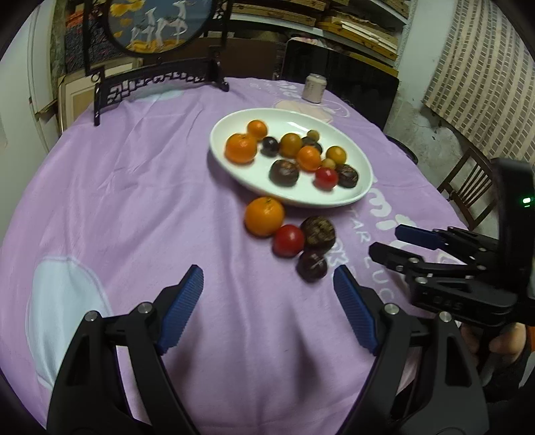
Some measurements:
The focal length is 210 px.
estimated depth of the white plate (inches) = 15.1
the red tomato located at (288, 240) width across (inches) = 1.2
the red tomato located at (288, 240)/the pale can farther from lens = pale can
